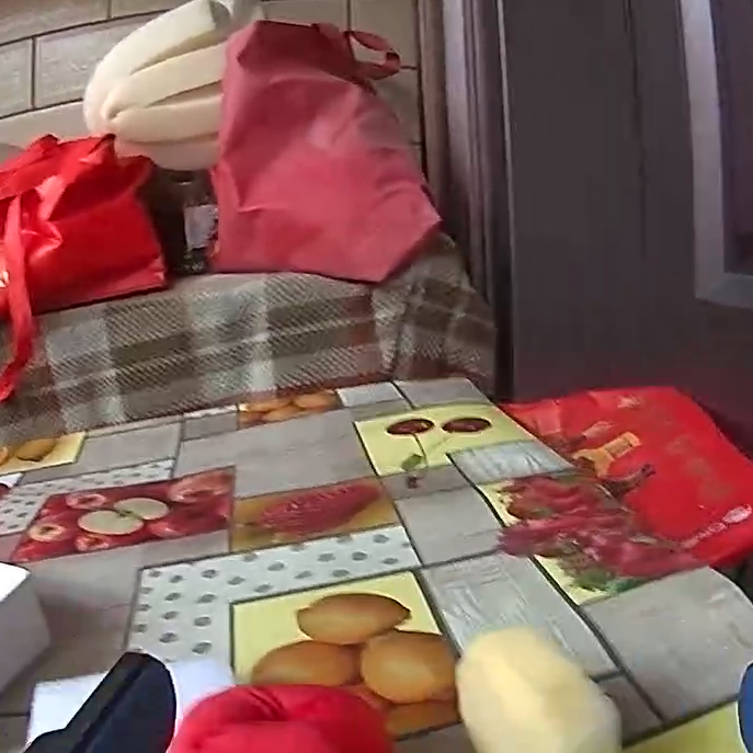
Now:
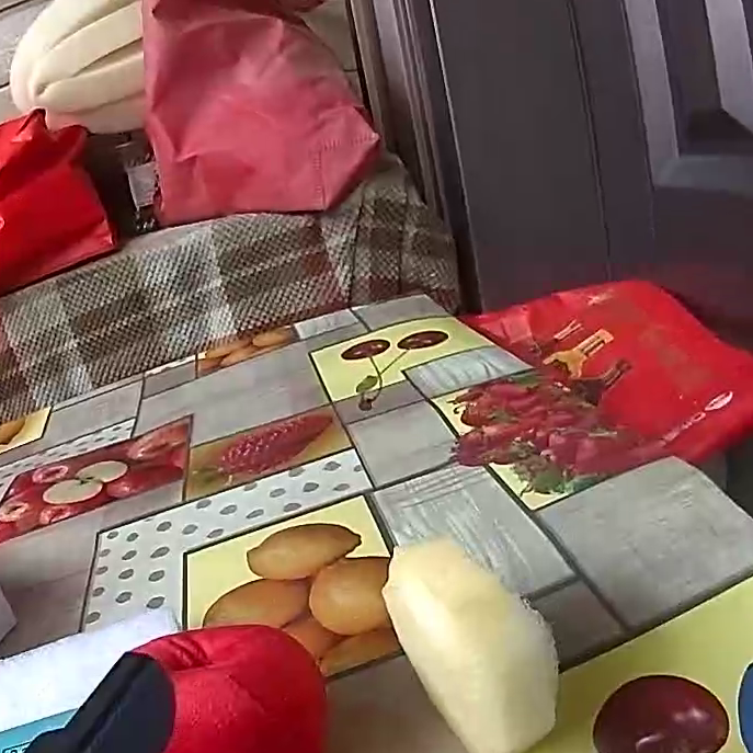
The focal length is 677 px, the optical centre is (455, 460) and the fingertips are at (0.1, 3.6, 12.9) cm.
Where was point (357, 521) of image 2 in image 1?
[406, 595]
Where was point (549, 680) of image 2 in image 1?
out of view
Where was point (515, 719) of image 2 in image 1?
out of view
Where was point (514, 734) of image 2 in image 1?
out of view
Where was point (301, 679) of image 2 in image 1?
[373, 739]
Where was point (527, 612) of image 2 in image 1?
[600, 696]
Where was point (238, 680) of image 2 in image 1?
[325, 735]
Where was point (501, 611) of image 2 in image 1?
[578, 693]
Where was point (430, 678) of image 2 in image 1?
[492, 749]
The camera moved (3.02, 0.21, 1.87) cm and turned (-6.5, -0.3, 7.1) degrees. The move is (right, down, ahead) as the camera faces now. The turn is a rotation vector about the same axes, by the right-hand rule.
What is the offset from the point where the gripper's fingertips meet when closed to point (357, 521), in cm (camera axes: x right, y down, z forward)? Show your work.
Match in image 1: (406, 595)
Lens distortion: small
Without the rotation = (406, 595) rotated by (6.5, 0.3, -7.1) degrees = (422, 521)
Disparity in x = 422 - 357 = 65 px
Pixels from centre = 422 - 455 = -33 px
Depth = (focal length · move right - pixels from centre · move ahead) / disparity = (677 · 3.02 - (-33) · 1.87) / 65 = (2044.54 - (-61.71)) / 65 = 2106.25 / 65 = 32.4 cm
Right of the camera = (x - centre x) · depth / focal length = (357 - 455) · 32.4 / 677 = -4.7 cm
Down from the camera = (y - centre y) · depth / focal length = (521 - 460) · 32.4 / 677 = 2.9 cm
Offset = (right, down, depth) - fingertips = (-4.7, 2.9, 32.4) - (0.1, 3.6, 12.9) = (-4.8, -0.7, 19.5) cm
Between the fingers? no
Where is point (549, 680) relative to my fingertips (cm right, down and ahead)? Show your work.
Match in image 1: out of view, so can't triangulate
Depth by eye ≈ 16.2 cm
Right of the camera ≈ 2.3 cm
Down from the camera ≈ 5.5 cm
Offset = (right, down, depth) - fingertips = (2.3, 5.5, 16.2) - (0.1, 3.6, 12.9) = (2.2, 1.9, 3.3) cm
Between the fingers? no
